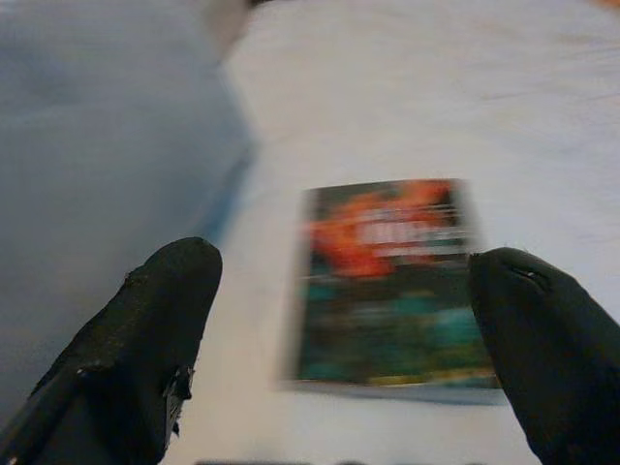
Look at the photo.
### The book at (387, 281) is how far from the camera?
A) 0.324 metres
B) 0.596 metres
A

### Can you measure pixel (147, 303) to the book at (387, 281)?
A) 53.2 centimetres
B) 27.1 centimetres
B

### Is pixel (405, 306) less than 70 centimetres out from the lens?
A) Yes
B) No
A

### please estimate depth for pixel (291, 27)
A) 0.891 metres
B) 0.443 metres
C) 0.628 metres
A

